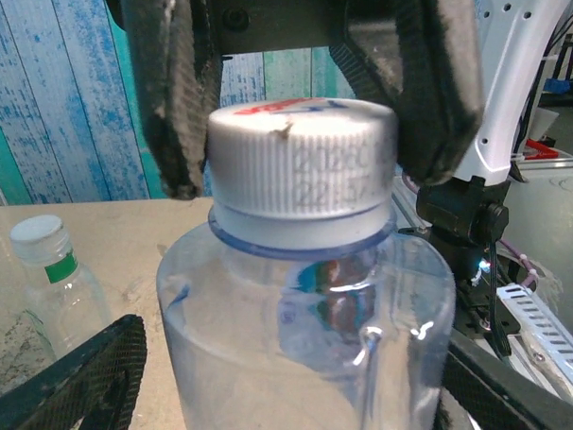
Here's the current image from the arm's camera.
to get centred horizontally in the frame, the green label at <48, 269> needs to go right.
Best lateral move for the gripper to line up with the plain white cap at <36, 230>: left.
